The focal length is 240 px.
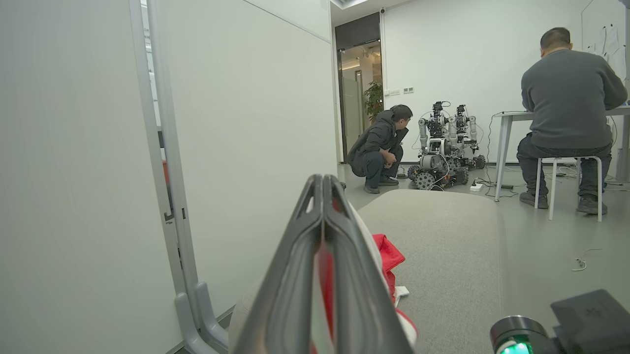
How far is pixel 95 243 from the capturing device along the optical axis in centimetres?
56.9

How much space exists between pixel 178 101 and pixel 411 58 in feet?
13.31

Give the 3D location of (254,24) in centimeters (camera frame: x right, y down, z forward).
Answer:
(-25.3, -59.1, 97.8)

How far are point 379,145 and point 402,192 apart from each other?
122.8 centimetres

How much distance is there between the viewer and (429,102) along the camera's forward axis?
3.84 metres

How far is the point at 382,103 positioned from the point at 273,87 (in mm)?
3670

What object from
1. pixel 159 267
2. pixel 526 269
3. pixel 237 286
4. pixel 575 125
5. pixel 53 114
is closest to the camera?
pixel 53 114

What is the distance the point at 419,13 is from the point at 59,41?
4447 millimetres

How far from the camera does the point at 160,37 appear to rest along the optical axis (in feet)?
2.25

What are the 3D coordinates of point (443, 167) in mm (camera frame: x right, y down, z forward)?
(1404, -10, 2659)

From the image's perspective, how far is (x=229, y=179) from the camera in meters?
0.89

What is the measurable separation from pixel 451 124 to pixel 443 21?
178.3 cm

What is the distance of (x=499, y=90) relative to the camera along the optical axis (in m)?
3.27

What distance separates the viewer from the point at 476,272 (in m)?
0.55

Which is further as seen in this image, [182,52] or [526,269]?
[526,269]

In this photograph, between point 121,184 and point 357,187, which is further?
point 357,187

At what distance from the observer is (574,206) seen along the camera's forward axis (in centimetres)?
176.8

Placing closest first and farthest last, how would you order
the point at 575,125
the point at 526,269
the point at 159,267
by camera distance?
the point at 159,267, the point at 526,269, the point at 575,125

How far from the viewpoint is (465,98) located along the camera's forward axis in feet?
11.58

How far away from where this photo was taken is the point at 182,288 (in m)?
0.75

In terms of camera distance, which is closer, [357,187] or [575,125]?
[575,125]

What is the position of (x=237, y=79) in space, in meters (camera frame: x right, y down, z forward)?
(-0.296, -0.339, 0.915)

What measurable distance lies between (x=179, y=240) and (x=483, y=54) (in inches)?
164.70
